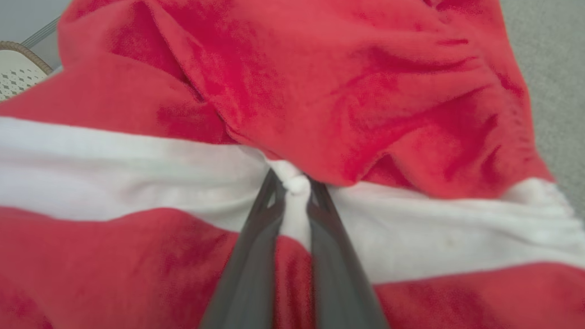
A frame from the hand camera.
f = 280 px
* **the garment near column 352, row 77 camera range:** 9.1cm
* **the surface at column 378, row 178 depth estimate:** 9.5cm
* **lens-to-surface at column 572, row 122 distance:** 12.1cm
* **measured depth of the surface at column 357, row 210:** 9.0cm
